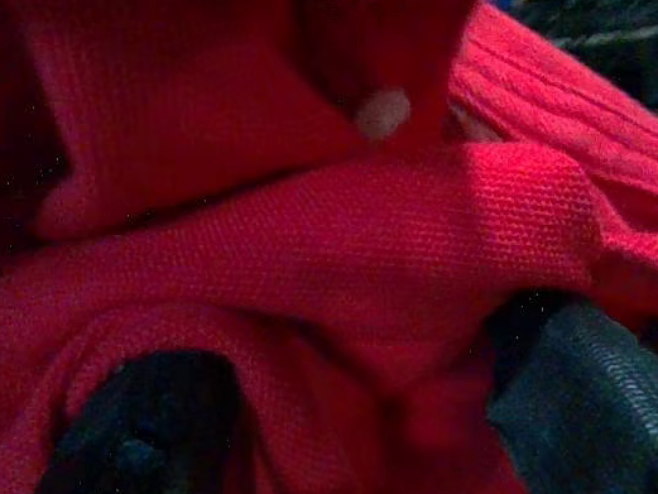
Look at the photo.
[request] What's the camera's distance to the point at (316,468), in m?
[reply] 0.077 meters or so.
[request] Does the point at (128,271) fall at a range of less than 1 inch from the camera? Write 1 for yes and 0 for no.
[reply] 0
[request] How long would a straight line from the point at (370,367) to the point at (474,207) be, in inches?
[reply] Around 1.3 inches.
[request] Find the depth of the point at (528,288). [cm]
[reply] The depth is 7.9 centimeters.
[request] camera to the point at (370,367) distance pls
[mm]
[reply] 85 millimeters.
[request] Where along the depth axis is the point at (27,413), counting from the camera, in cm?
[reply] The depth is 7.8 centimeters.
